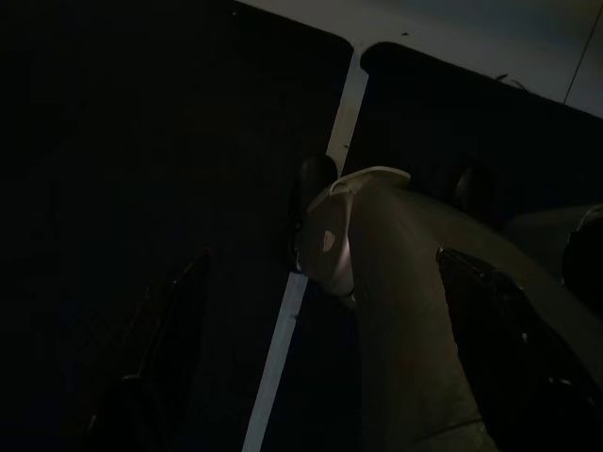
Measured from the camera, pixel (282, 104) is 0.576 m away.
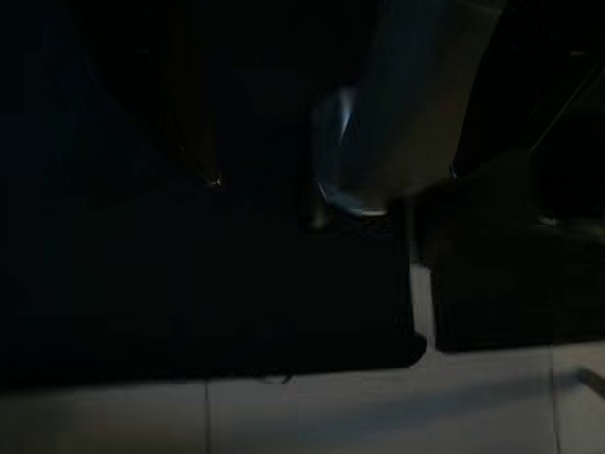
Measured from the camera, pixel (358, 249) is 0.633 m away.
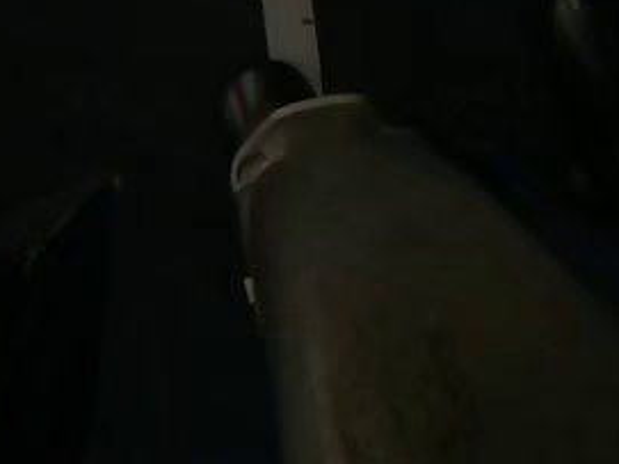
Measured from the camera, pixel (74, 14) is 0.605 m away.
